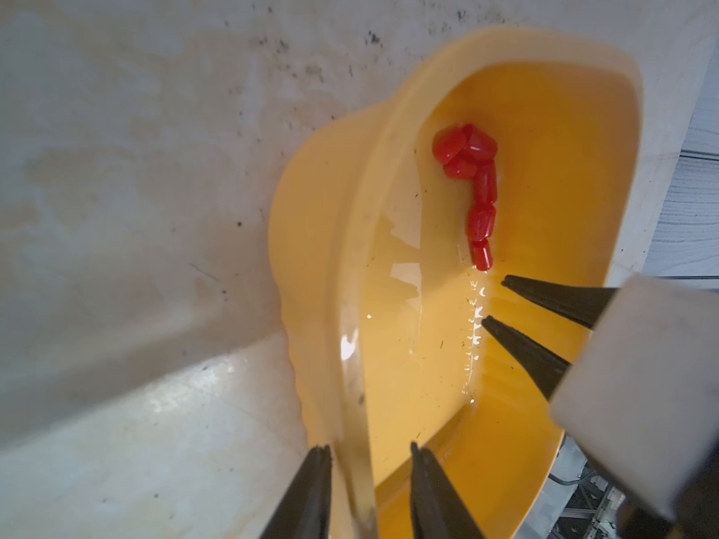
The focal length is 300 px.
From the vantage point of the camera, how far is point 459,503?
66 mm

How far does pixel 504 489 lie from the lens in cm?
20.3

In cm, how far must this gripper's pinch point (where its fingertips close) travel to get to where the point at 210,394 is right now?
5.6

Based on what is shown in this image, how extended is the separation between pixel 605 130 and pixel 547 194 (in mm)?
37

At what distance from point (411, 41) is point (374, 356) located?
0.421 ft

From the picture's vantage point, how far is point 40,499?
0.083 m

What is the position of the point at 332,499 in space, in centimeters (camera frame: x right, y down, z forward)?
(-0.8, 6.2, 8.5)

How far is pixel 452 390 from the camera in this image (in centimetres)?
21.2

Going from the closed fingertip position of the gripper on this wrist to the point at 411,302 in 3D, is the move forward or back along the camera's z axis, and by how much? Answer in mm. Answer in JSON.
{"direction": "forward", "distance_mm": 64}

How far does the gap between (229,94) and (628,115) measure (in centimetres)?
13.5

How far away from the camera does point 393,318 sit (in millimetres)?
152

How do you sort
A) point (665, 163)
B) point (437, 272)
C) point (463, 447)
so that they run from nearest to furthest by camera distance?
point (437, 272) → point (463, 447) → point (665, 163)

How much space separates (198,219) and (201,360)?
1.75 inches

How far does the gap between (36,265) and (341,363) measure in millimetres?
77

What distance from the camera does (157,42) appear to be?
0.076 m

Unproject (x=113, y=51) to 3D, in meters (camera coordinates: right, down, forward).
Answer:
(-0.057, -0.047, 0.072)

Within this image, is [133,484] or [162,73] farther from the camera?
[133,484]

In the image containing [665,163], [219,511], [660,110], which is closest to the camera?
[219,511]

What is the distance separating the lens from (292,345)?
0.390ft

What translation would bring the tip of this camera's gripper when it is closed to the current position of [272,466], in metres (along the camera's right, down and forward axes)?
(-0.039, 0.029, 0.039)

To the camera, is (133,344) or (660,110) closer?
(133,344)

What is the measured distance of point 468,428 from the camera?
23.0 centimetres

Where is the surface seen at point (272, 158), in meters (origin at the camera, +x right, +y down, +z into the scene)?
(-0.028, -0.034, 0.100)

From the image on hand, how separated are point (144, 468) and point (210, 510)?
1.44 inches

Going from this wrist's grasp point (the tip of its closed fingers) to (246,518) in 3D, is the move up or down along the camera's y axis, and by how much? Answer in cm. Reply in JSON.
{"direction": "down", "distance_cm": 5.0}

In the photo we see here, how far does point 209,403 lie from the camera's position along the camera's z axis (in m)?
0.107

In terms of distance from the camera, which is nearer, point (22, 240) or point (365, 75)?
point (22, 240)
